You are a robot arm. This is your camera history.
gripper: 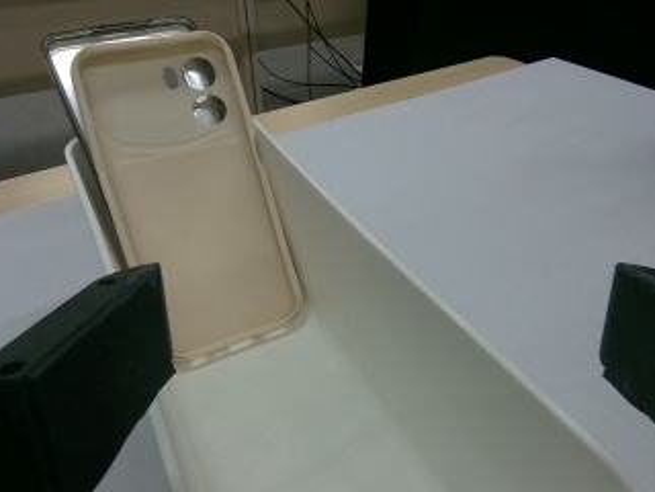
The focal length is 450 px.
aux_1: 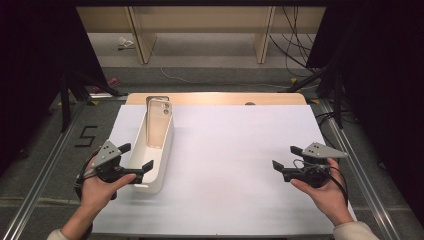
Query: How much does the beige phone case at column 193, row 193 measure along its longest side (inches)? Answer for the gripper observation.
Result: 7.3
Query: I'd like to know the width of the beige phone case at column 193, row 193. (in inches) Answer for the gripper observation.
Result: 3.2
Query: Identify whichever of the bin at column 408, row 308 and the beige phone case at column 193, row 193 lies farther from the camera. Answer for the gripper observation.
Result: beige phone case
